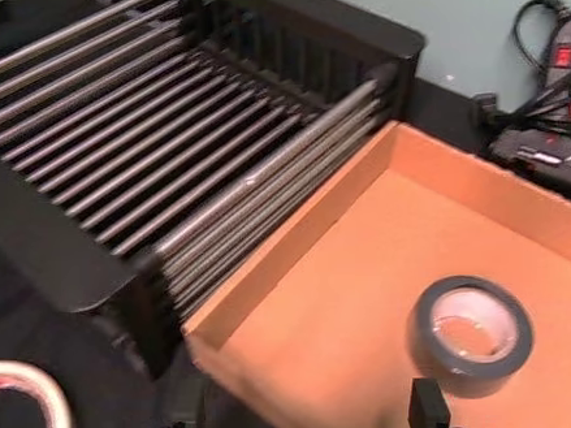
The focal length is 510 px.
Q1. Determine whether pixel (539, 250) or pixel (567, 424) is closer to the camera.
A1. pixel (567, 424)

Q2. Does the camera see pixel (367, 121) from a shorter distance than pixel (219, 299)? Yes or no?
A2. no

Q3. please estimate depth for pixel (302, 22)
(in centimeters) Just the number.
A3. 35.8

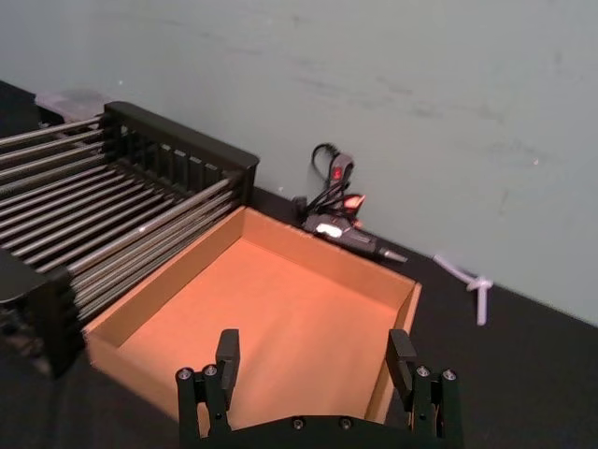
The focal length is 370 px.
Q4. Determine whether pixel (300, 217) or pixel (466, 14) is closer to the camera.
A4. pixel (466, 14)

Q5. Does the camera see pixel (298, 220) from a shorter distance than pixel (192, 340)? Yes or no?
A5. no

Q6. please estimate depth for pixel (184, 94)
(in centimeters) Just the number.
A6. 51.3

